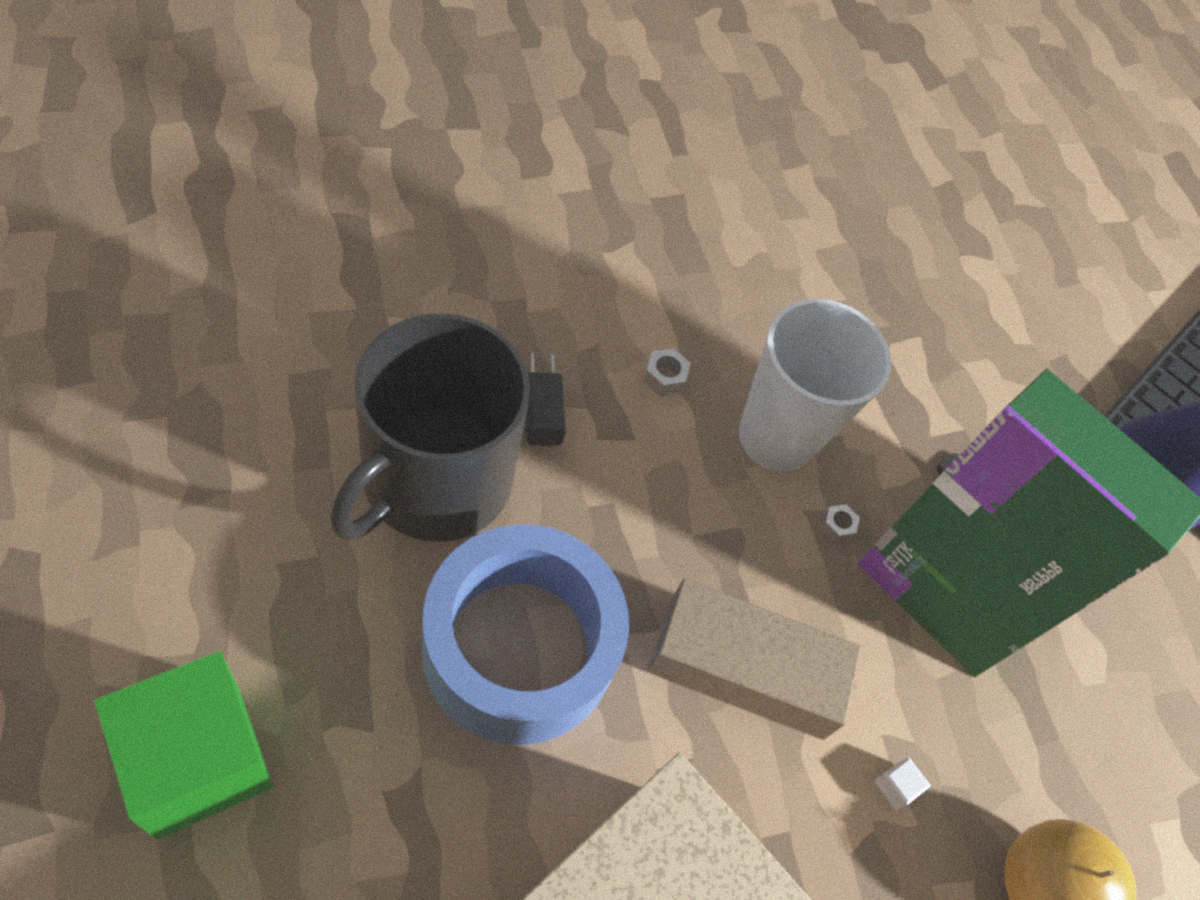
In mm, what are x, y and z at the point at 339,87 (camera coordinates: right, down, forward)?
(-188, -262, 753)

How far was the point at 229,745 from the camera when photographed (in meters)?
0.469

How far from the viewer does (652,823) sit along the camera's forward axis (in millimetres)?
456

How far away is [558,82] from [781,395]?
1.158 ft

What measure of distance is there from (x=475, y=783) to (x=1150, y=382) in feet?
1.734

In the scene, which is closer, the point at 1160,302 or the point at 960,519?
the point at 960,519

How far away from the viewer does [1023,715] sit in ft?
1.964

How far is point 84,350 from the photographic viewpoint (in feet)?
2.026

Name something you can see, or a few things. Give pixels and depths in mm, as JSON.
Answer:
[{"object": "cup", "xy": [822, 366], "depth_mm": 636}]

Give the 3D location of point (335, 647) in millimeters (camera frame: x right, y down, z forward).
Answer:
(-141, 105, 555)

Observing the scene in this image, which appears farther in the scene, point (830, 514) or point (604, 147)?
point (604, 147)

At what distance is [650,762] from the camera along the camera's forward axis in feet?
1.810

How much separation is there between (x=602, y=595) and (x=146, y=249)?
14.62 inches

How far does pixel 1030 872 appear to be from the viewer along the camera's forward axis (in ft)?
1.686

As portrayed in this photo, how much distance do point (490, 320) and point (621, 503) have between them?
0.497 feet

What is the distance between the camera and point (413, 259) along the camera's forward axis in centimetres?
68.8

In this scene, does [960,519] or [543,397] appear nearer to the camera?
[960,519]

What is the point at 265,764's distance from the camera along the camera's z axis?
1.686 feet
